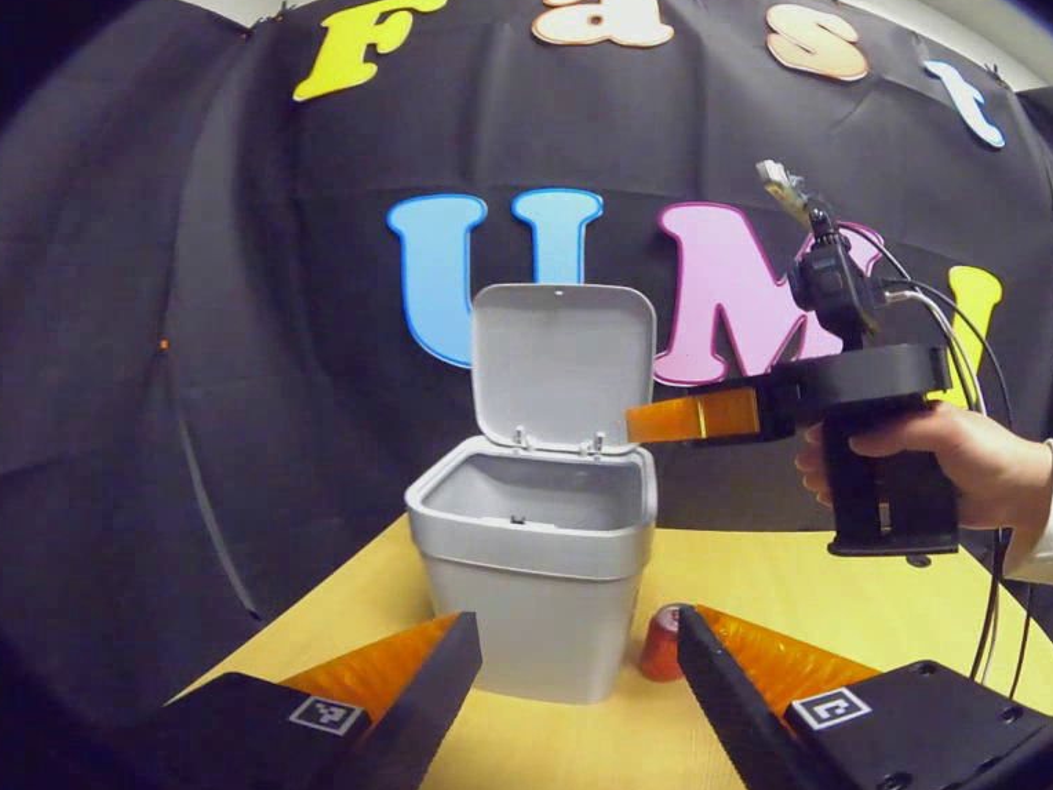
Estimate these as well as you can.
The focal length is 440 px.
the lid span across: 19.7 cm
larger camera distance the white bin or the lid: the white bin
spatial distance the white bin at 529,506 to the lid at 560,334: 25.3 cm
